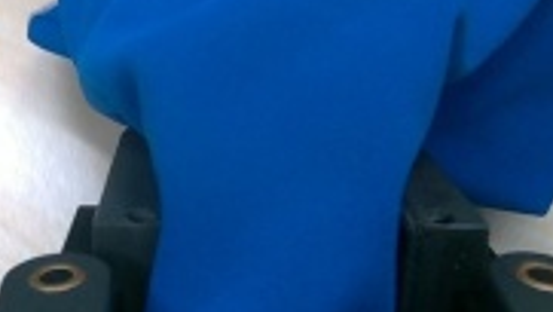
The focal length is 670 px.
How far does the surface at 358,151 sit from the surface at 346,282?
1.4cm
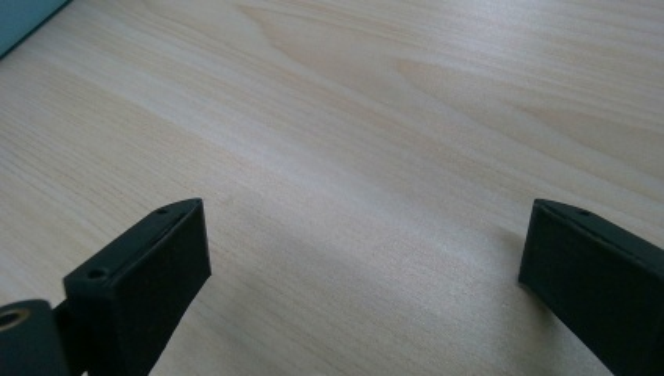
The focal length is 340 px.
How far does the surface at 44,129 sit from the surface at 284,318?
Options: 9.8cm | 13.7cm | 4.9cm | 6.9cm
13.7cm
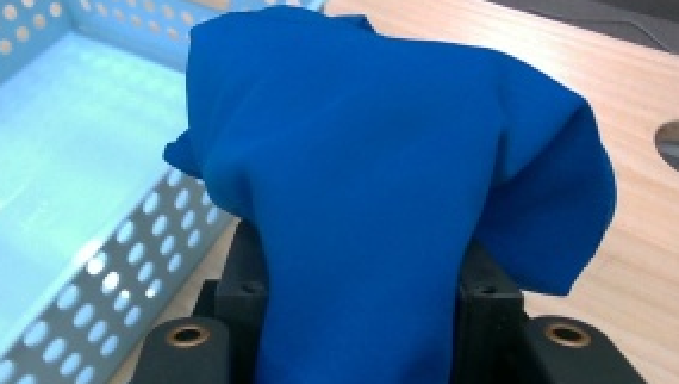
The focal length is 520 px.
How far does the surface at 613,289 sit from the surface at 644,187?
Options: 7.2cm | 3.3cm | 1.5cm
7.2cm
